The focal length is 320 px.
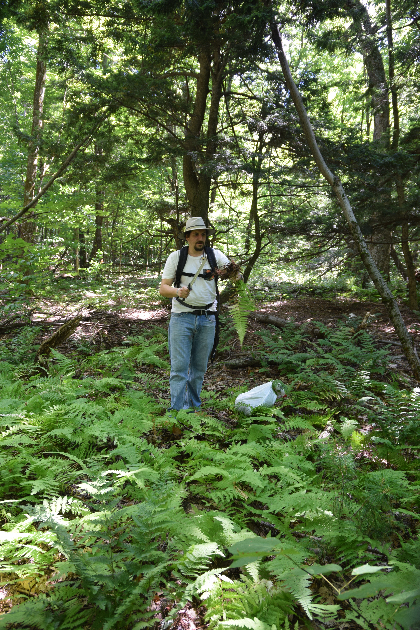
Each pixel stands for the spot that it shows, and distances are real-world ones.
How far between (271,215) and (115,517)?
9.60 meters

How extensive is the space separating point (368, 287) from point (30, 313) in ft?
37.5

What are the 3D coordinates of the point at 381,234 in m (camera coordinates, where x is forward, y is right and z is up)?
(10.84, 5.74, 2.68)

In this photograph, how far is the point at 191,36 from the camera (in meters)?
6.13

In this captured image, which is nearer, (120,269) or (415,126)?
(415,126)

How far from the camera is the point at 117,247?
23766 mm

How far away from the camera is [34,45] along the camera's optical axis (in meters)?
16.2

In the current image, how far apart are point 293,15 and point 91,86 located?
12.9 feet

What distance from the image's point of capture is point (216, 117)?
323 inches

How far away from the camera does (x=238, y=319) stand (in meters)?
3.71

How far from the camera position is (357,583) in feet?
6.79

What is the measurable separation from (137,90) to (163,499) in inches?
291

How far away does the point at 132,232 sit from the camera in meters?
18.9

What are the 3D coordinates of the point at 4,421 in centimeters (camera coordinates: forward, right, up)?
(320, -203, -105)

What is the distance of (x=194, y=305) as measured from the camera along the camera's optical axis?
3969 mm

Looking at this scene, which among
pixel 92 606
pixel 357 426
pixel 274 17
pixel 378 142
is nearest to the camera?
pixel 92 606

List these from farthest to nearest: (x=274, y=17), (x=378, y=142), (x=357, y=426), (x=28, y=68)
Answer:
(x=28, y=68), (x=378, y=142), (x=274, y=17), (x=357, y=426)

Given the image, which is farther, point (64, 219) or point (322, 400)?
point (64, 219)

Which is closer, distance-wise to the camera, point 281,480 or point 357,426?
point 281,480

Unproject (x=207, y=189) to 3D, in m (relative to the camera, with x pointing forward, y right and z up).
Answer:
(8.19, -0.06, 3.18)

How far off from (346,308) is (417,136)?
4686 millimetres

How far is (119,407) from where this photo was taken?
4.05 metres

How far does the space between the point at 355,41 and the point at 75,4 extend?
5874mm
